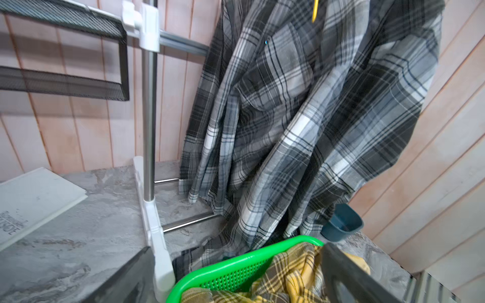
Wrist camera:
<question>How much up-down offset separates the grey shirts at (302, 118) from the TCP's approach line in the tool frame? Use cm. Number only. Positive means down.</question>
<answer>-1.9</answer>
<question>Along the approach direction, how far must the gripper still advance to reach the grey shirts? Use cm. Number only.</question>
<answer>19.0</answer>
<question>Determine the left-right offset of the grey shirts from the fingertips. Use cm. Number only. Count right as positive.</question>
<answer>9.7</answer>
